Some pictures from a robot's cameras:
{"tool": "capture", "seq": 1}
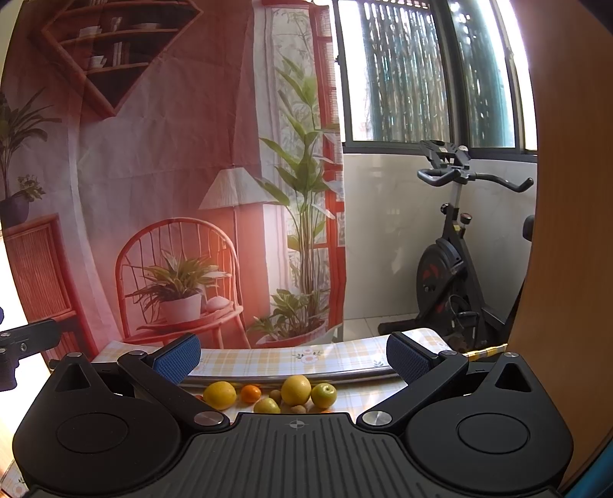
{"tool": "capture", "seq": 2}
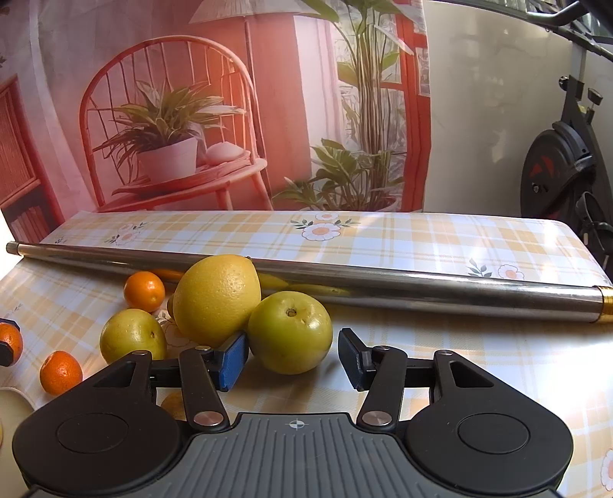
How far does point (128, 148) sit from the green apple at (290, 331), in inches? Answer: The distance is about 24 inches.
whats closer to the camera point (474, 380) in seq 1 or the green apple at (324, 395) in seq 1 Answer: Point (474, 380) in seq 1.
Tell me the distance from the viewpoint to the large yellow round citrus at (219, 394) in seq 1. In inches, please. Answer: The large yellow round citrus at (219, 394) in seq 1 sits about 19 inches away.
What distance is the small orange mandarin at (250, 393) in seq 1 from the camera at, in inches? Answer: It's about 20 inches away.
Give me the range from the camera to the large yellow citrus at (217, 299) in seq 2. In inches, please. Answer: 6 inches from the camera.
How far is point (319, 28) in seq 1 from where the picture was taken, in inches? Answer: 34 inches or so.
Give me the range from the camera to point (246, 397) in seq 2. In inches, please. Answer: The camera is 6 inches from point (246, 397) in seq 2.
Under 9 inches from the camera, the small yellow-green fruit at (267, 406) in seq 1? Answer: No
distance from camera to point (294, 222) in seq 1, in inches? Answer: I'd estimate 40 inches.
